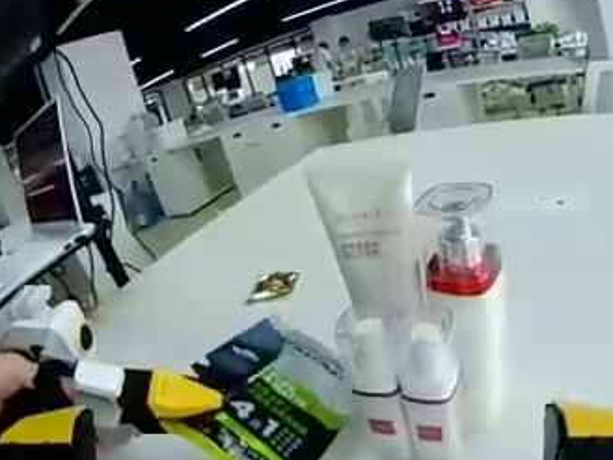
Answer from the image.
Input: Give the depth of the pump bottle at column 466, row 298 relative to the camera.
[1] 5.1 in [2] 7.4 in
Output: [2] 7.4 in
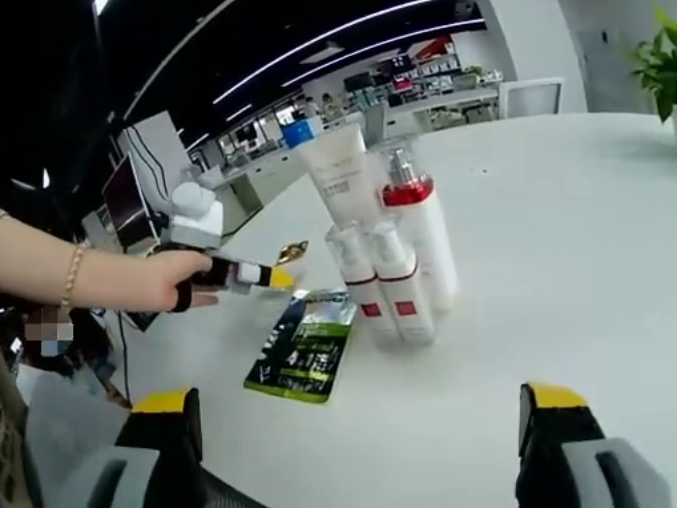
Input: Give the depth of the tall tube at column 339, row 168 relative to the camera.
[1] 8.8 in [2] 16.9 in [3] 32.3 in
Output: [1] 8.8 in
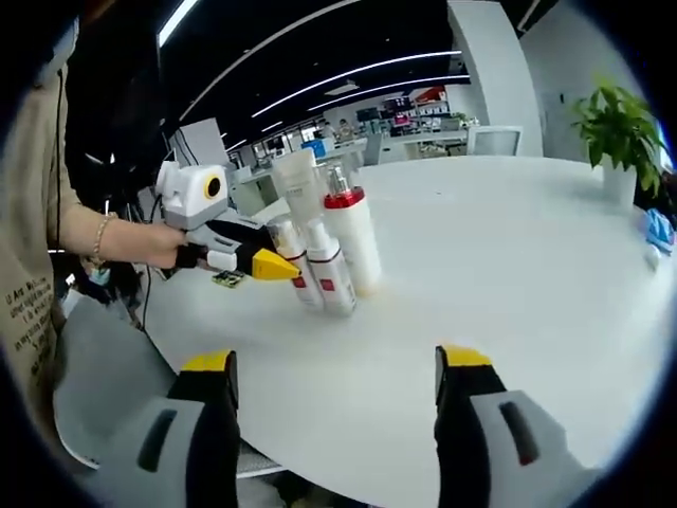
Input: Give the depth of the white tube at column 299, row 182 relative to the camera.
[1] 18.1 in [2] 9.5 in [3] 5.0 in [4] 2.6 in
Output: [2] 9.5 in
